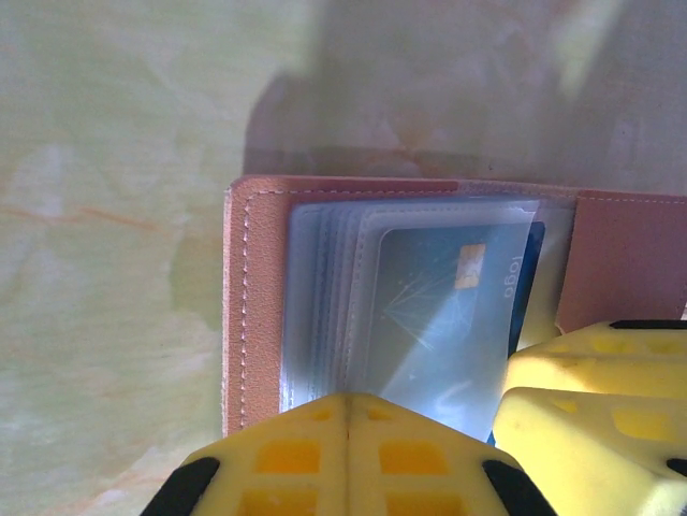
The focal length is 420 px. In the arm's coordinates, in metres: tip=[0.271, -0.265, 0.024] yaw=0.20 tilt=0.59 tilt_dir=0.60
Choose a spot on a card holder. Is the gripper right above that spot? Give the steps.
Card holder: pixel (618, 226)
Where the gripper would land: (348, 389)
Error right in the image ≈ 0.097 m
Error up in the image ≈ 0.028 m
Image right, in the arm's axes = (cos(yaw), sin(yaw)) = (cos(0.20), sin(0.20)) = (0.980, 0.199)
Image up, in the arm's axes = (-sin(yaw), cos(yaw)) = (-0.199, 0.980)
Move = error right × image right + error up × image up = 0.097 × (0.980, 0.199) + 0.028 × (-0.199, 0.980) = (0.089, 0.047) m
Target = tip + move = (0.271, -0.265) + (0.089, 0.047) = (0.360, -0.218) m
Distance to move = √(0.089² + 0.047²) = 0.101 m
Lined up (within 0.02 m)? 0.101 ≥ 0.02, so no
